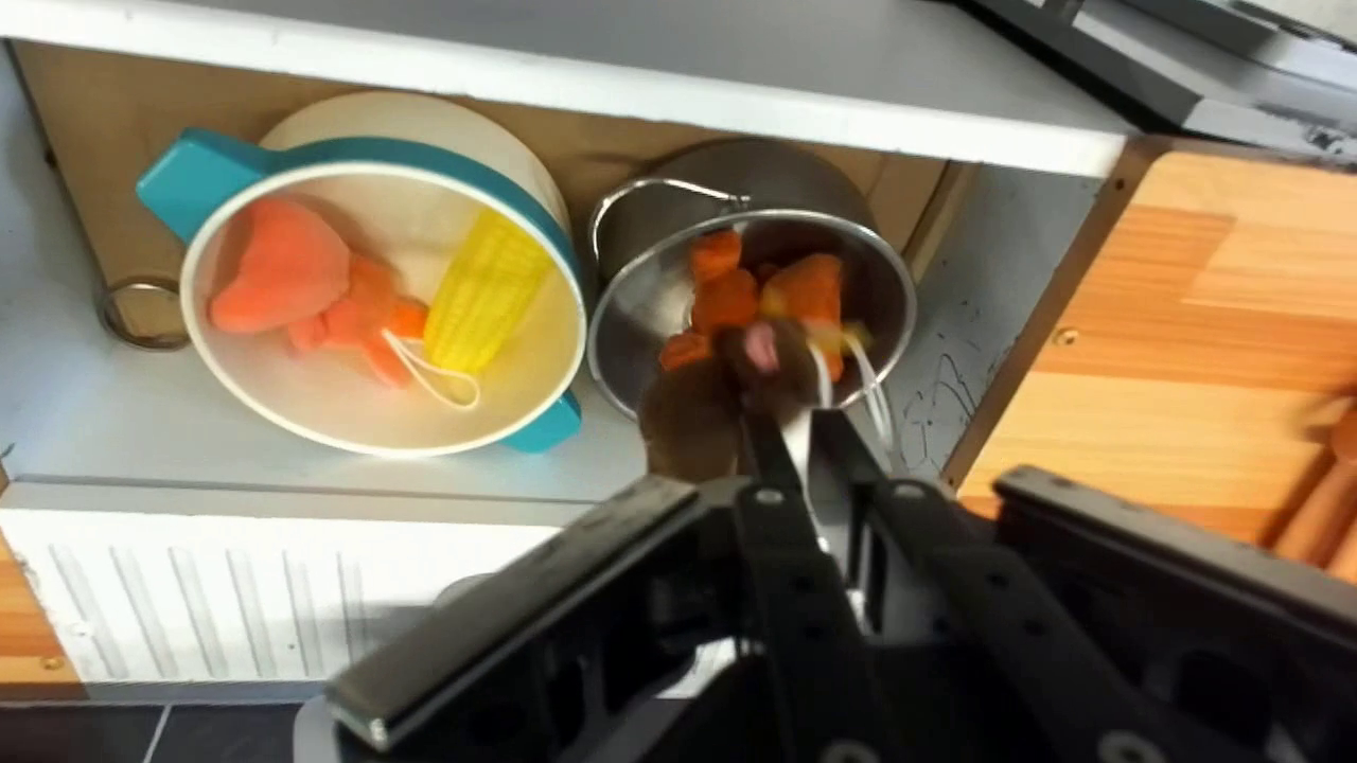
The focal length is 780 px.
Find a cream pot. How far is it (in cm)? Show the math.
Pixel: (413, 120)
Endpoints: (188, 329), (570, 244)
Size in the image = √((570 - 188)² + (329 - 244)²) = 391 px
Physical size ≈ 12.2 cm
Depth = focal length × physical size / size in the image = 780 × 12.2 / 391 = 24.3 cm
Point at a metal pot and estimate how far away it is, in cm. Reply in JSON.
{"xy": [800, 182], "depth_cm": 27.4}
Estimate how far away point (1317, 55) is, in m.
0.307
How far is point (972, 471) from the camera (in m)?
0.275
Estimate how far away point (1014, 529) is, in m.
0.123
